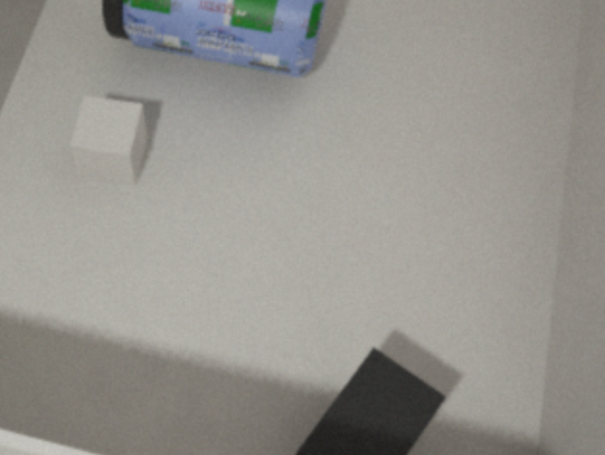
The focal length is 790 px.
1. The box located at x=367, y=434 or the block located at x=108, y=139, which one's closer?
the box
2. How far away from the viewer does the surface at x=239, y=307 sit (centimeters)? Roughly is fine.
50 centimetres
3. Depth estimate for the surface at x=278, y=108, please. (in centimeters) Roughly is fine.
57 centimetres
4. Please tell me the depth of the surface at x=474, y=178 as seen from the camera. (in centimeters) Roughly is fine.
56 centimetres
